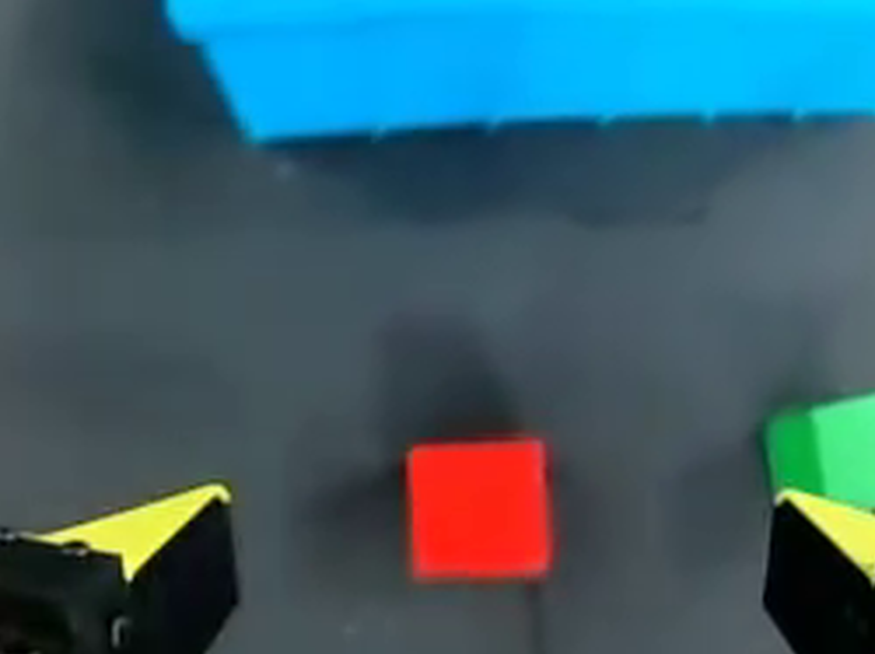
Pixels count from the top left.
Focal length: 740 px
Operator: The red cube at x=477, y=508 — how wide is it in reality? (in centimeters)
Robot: The red cube at x=477, y=508 measures 3.2 cm across.
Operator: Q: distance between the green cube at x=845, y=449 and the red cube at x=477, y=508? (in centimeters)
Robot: The red cube at x=477, y=508 lies at a distance from the green cube at x=845, y=449 of about 9.5 cm.
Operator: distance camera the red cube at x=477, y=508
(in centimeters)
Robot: Measured from the camera, the red cube at x=477, y=508 is 15.7 cm away.
